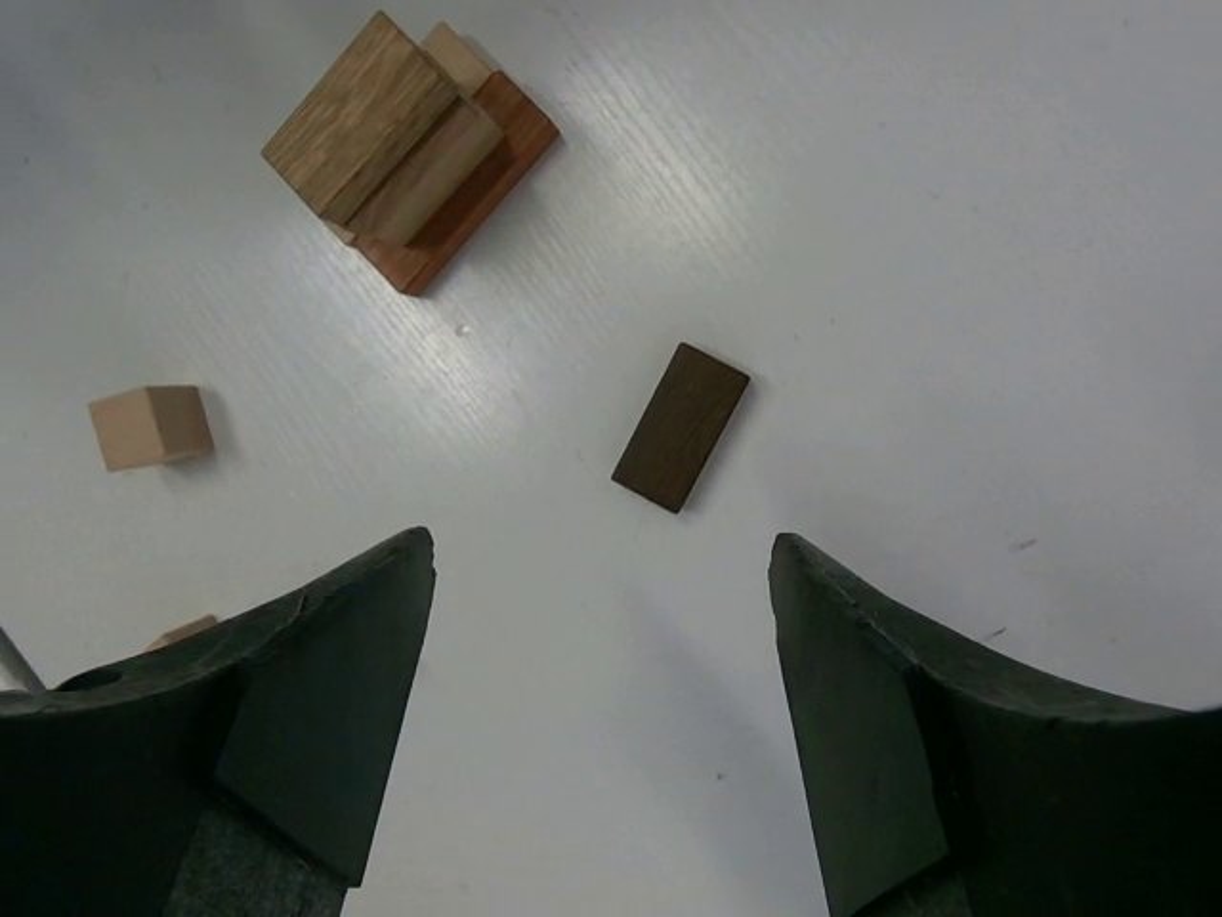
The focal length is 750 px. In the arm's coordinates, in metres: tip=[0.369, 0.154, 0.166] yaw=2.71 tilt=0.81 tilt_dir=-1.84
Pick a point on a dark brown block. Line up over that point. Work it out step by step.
Dark brown block: pixel (694, 402)
Going straight down, the gripper lands at: (675, 474)
Offset right in the image ≈ 0.007 m
Offset up in the image ≈ 0.028 m
Image right, in the arm's axes = (cos(yaw), sin(yaw)) = (cos(2.71), sin(2.71)) = (-0.908, 0.418)
Image up, in the arm's axes = (-sin(yaw), cos(yaw)) = (-0.418, -0.908)
Move = offset right × image right + offset up × image up = 0.007 × (-0.908, 0.418) + 0.028 × (-0.418, -0.908) = (-0.018, -0.022) m
Goal = tip + move = (0.369, 0.154) + (-0.018, -0.022) = (0.351, 0.132) m
Length of the move = √((-0.018)² + (-0.022)²) = 0.028 m
Lined up before moving (within 0.02 m)? 0.028 ≥ 0.02, so no
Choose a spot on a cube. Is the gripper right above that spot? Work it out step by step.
Cube: pixel (155, 425)
Going straight down, the gripper lands at: (675, 474)
Offset right in the image ≈ -0.213 m
Offset up in the image ≈ 0.018 m
Image right, in the arm's axes = (cos(yaw), sin(yaw)) = (cos(2.71), sin(2.71)) = (-0.908, 0.418)
Image up, in the arm's axes = (-sin(yaw), cos(yaw)) = (-0.418, -0.908)
Move = offset right × image right + offset up × image up = -0.213 × (-0.908, 0.418) + 0.018 × (-0.418, -0.908) = (0.186, -0.105) m
Goal = tip + move = (0.369, 0.154) + (0.186, -0.105) = (0.555, 0.049) m
Length of the move = √(0.186² + (-0.105)²) = 0.214 m
Lined up (within 0.02 m)? 0.214 ≥ 0.02, so no
